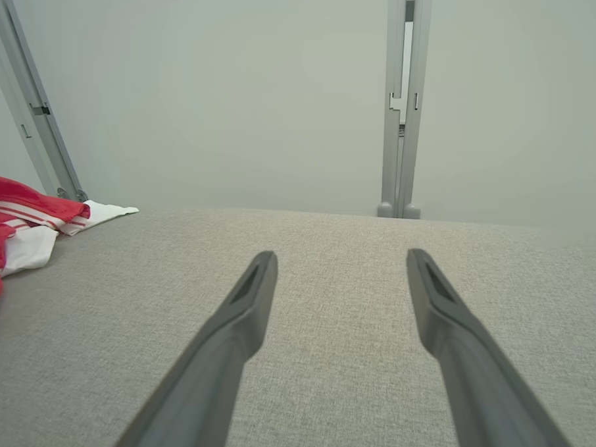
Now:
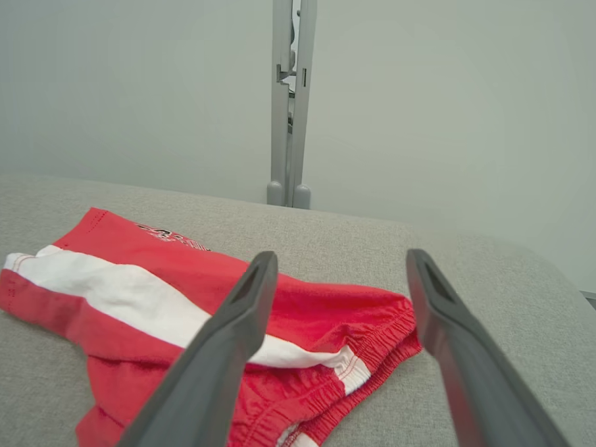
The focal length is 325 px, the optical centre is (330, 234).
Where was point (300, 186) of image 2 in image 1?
[409, 205]
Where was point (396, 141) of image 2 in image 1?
[512, 153]
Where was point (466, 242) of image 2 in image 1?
out of view
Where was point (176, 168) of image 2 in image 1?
[293, 197]
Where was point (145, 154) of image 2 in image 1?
[266, 186]
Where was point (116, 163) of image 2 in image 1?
[241, 197]
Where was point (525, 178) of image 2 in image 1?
out of view
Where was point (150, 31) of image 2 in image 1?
[276, 79]
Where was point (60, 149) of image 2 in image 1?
[196, 188]
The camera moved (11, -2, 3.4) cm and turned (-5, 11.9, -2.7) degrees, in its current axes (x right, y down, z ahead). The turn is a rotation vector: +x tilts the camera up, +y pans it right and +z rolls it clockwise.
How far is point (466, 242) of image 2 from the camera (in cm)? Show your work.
Match in image 1: out of view, so can't triangulate
Estimated depth ≈ 44.3 cm
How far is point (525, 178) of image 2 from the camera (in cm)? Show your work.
Match in image 1: out of view, so can't triangulate
Estimated depth ≈ 73.9 cm
